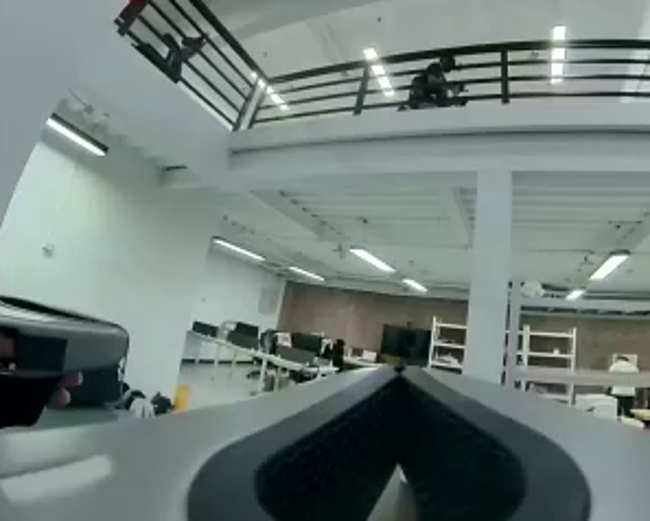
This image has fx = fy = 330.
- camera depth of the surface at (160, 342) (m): 4.03
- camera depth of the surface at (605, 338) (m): 4.48
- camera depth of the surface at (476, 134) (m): 1.82
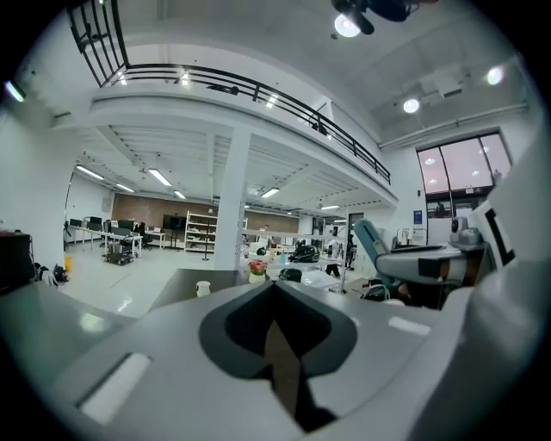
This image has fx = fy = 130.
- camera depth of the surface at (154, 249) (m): 4.25
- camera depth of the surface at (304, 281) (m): 2.09
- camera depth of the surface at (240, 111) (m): 1.28
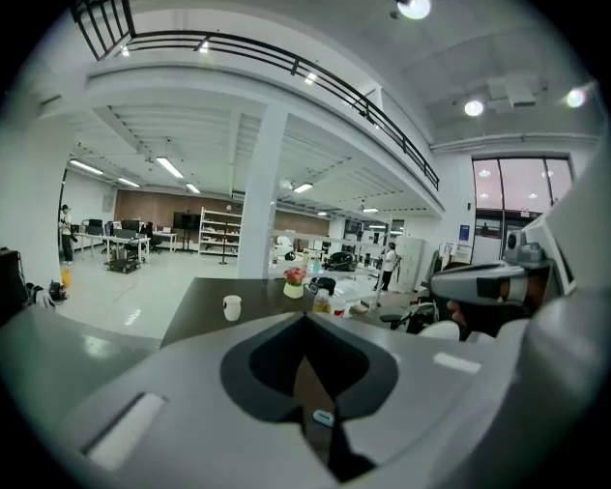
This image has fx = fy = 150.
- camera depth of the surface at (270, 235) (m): 1.26
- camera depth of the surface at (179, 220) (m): 4.55
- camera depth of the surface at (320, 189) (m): 4.06
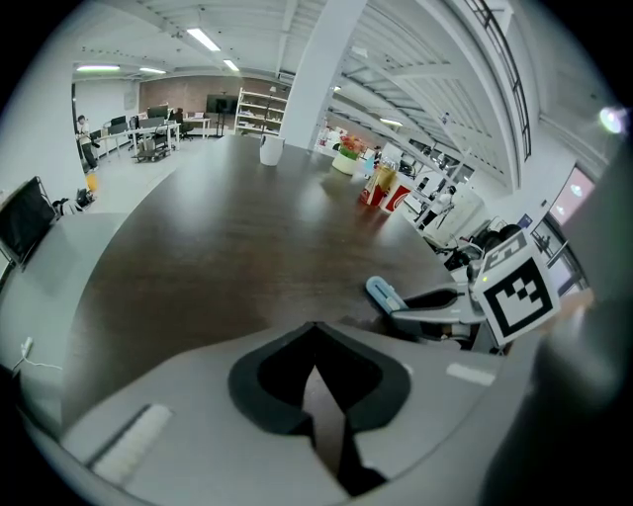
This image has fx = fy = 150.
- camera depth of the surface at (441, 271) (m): 0.37
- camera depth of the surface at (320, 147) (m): 1.21
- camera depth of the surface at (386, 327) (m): 0.19
